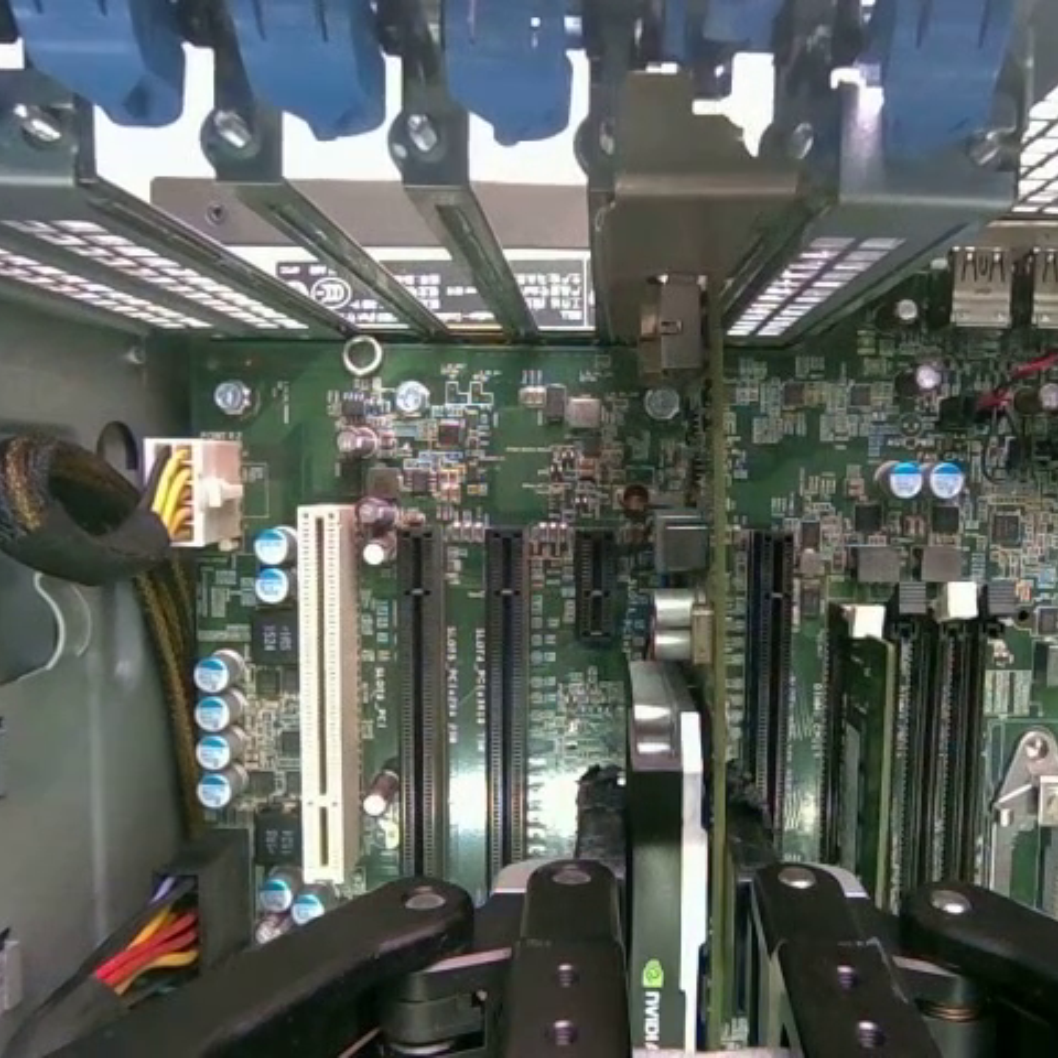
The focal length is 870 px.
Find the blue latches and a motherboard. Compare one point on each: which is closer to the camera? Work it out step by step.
Blue latches: pixel (298, 58), depth ≈ 8.0 cm
Motherboard: pixel (583, 441), depth ≈ 20.4 cm
Compare the depths: 8.0 < 20.4
Answer: blue latches
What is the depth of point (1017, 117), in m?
0.094
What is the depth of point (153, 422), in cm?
19.6
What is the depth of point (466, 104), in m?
0.085
